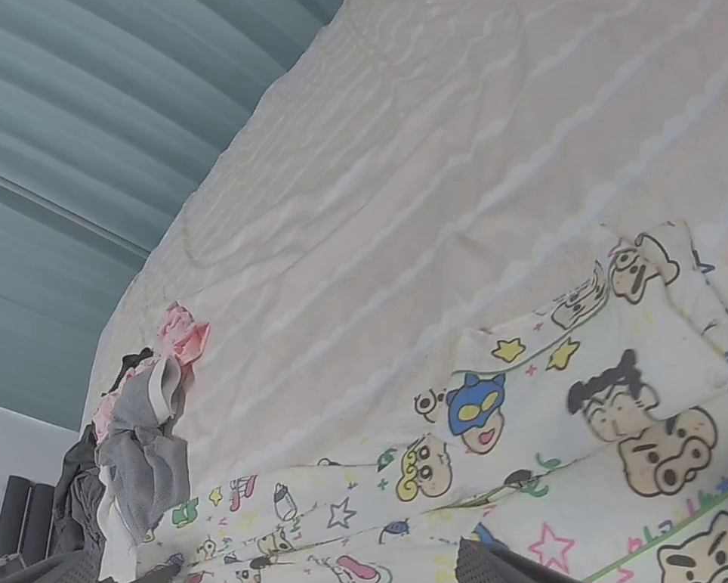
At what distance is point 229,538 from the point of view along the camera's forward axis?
31.5cm

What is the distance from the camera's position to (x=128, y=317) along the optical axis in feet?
3.708

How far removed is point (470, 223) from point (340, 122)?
381 mm

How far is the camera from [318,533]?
0.262m

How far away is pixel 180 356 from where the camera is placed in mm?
603

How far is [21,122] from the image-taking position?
1073 mm

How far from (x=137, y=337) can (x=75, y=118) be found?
3.042 ft

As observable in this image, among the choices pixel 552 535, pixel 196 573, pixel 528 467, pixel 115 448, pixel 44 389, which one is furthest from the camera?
pixel 44 389

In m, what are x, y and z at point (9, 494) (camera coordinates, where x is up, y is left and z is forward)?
(-1.176, 2.092, 1.495)

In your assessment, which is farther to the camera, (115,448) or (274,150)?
(274,150)

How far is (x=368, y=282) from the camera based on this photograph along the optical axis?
16.06 inches

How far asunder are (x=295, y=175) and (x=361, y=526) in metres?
0.572

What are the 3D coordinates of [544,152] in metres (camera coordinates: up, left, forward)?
(0.121, -0.158, 0.334)

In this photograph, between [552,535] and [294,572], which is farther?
[294,572]

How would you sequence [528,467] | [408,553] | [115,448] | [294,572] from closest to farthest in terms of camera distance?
[528,467], [408,553], [294,572], [115,448]

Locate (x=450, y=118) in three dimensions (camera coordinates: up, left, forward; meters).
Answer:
(0.195, -0.102, 0.442)

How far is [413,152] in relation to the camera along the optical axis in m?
0.456

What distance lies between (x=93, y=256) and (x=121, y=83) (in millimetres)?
778

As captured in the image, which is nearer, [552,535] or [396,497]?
[552,535]

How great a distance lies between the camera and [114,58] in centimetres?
110.8

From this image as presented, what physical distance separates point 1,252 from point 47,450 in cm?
147.4

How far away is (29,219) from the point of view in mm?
1281

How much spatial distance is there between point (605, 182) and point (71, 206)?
1755 mm
